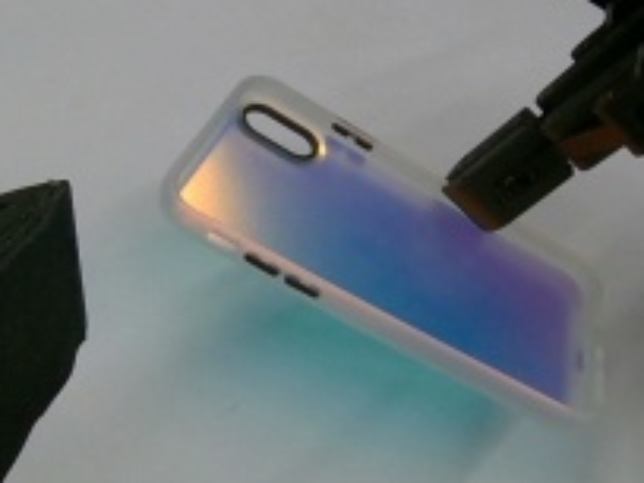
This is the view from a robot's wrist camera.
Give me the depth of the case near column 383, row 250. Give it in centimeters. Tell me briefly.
The depth is 22.1 cm.
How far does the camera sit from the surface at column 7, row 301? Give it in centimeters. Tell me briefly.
7.5 cm.
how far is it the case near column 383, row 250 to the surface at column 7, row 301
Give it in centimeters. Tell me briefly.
Around 15.6 cm.
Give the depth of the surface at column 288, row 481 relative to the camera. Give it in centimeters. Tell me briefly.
Roughly 21.6 cm from the viewpoint.
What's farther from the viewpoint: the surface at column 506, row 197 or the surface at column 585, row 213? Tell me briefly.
Looks like the surface at column 585, row 213.
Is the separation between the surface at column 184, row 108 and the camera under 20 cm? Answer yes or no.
no
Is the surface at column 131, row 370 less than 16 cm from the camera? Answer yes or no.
no
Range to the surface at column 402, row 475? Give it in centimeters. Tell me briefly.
22.8 cm or so.
